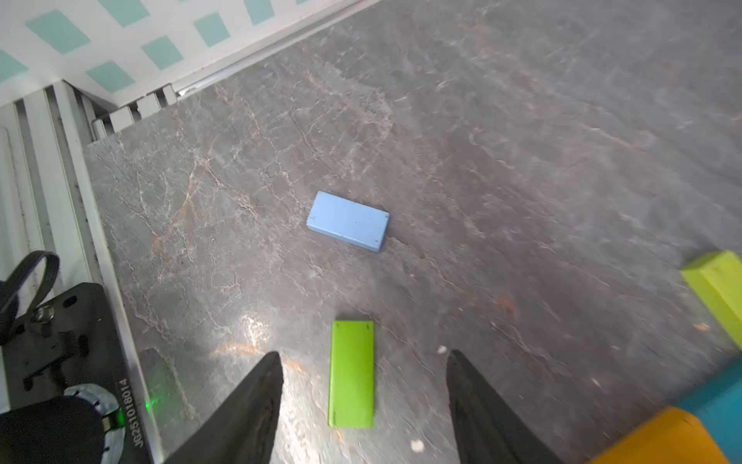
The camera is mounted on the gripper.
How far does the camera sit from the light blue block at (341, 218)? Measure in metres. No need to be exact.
It's about 0.20 m away.
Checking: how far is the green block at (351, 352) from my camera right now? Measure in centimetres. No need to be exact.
Estimated at 18 cm.
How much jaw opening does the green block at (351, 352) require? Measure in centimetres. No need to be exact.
I'd say 3 cm.
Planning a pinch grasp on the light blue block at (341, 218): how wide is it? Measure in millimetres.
It measures about 30 mm.
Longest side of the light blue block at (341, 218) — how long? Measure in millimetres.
About 60 mm.
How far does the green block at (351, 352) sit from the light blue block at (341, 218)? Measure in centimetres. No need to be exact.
They're about 9 cm apart.
